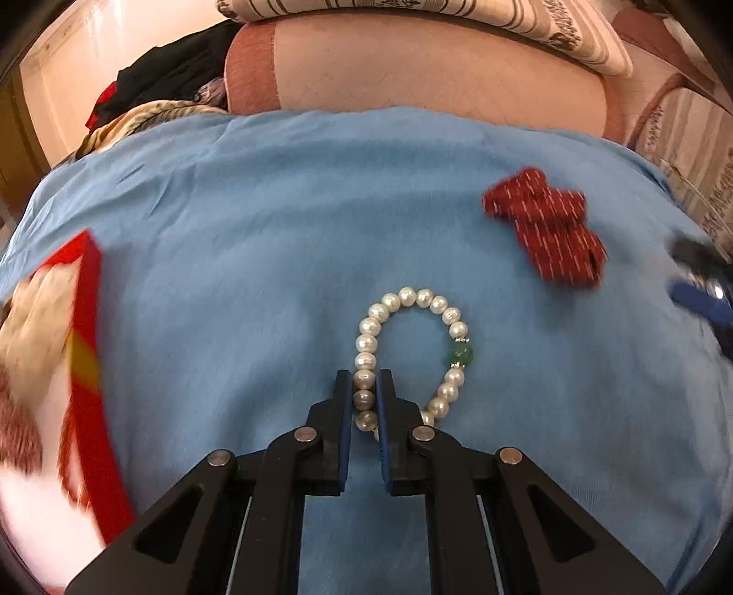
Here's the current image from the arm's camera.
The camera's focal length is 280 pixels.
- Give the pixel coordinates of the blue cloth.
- x=275, y=229
